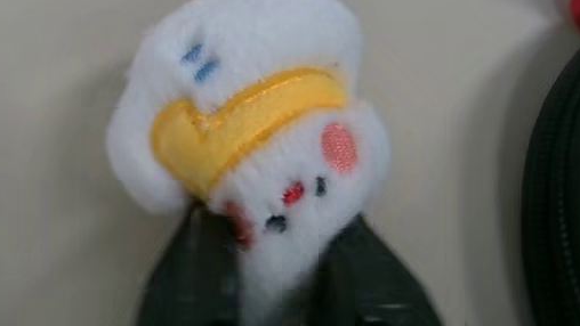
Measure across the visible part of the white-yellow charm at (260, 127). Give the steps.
True span ≈ 5.1 cm
Edge pixels: (168, 16), (343, 226)
Span in pixels = √((343 - 168)² + (226 - 16)²) = 273 px
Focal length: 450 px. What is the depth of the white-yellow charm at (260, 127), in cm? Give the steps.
Distance from the camera = focal length · true span / span in pixels = 450 · 5.1 / 273 = 8.4 cm
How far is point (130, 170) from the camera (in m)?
0.087
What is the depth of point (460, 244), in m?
0.104
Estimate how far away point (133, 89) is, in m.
0.088
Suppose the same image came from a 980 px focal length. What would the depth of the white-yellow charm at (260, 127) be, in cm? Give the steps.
Distance from the camera = focal length · true span / span in pixels = 980 · 5.1 / 273 = 18.3 cm
